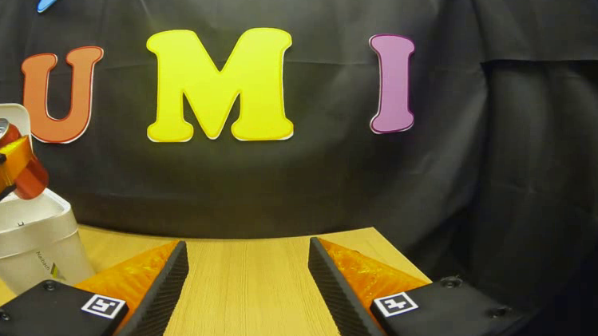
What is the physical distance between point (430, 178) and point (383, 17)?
59.4cm

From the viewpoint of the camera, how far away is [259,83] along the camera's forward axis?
1.882 ft

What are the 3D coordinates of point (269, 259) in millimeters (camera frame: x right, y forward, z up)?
(-68, 645, -282)

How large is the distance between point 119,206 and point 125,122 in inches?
10.90

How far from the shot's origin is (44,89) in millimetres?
429

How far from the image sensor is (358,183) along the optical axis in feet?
2.40

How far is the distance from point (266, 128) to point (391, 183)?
0.43m

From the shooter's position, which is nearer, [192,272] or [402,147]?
[192,272]

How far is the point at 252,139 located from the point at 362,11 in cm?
52.5

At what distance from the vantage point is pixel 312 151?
2.136 ft

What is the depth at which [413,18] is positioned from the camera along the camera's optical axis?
622 mm

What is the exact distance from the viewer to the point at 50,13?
1.163ft

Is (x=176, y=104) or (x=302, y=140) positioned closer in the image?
(x=176, y=104)

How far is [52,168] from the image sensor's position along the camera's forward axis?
490mm

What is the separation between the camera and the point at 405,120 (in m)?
0.69

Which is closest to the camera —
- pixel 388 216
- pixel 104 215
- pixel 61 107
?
pixel 61 107

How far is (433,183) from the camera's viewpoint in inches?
31.63

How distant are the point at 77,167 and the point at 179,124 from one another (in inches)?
13.87

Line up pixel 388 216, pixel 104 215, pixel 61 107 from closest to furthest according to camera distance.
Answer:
pixel 61 107 → pixel 104 215 → pixel 388 216

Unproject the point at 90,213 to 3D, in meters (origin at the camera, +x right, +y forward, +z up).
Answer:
(-0.607, 0.569, -0.189)

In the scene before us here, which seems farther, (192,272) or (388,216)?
(388,216)

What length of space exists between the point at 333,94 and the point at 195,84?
1.142 ft

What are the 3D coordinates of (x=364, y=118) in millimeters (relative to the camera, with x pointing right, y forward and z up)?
(180, 662, 144)
